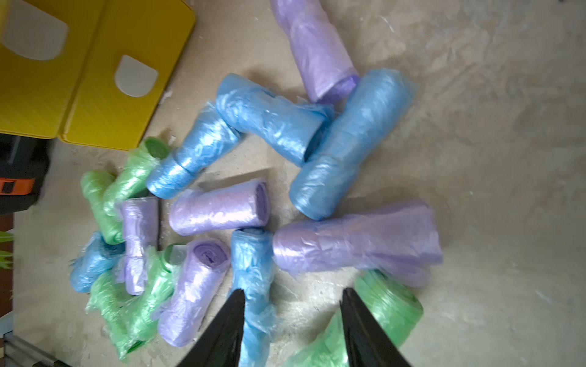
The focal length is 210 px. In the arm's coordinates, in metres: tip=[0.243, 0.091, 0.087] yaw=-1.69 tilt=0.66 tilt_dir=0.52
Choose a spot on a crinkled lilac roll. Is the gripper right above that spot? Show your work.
Crinkled lilac roll: at (355, 245)
Going straight down, the gripper lands at: (324, 265)
Error right in the picture ≈ 0.020 m
Error up in the picture ≈ 0.016 m
Picture right, in the arm's axes = (cos(yaw), sin(yaw)) = (cos(-1.69), sin(-1.69)) = (-0.119, -0.993)
Picture up, in the arm's axes = (-sin(yaw), cos(yaw)) = (0.993, -0.119)
Move = error right * picture right + error up * picture up = 0.020 * (-0.119, -0.993) + 0.016 * (0.993, -0.119) = (0.014, -0.022) m
Target = tip + move = (0.243, 0.091) + (0.014, -0.022) = (0.257, 0.069) m
Length of the move = sqrt(0.014^2 + (-0.022)^2) = 0.026 m
Lined up (within 0.02 m)? 0.026 >= 0.02, so no
